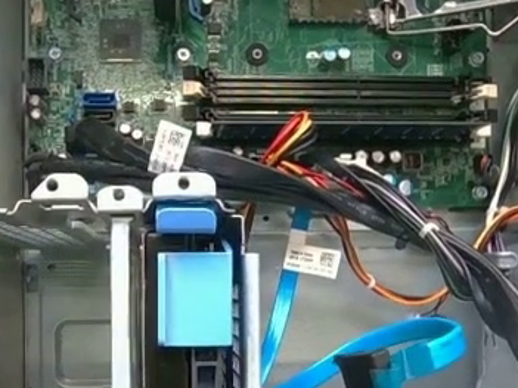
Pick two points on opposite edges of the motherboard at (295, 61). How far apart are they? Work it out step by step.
Real size ~ 24.1 cm
Opposite edges: (27, 61), (487, 61)
Size in the image = 487 - 27 = 460 px
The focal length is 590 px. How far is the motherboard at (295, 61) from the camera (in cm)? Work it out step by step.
Depth = focal length * real size / size in the image = 590 * 24.1 / 460 = 30.9 cm
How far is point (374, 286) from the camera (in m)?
0.30
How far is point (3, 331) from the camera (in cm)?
26.9
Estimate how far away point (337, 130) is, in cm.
28.5
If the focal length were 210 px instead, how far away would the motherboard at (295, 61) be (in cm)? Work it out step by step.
Depth = focal length * real size / size in the image = 210 * 24.1 / 460 = 11.0 cm
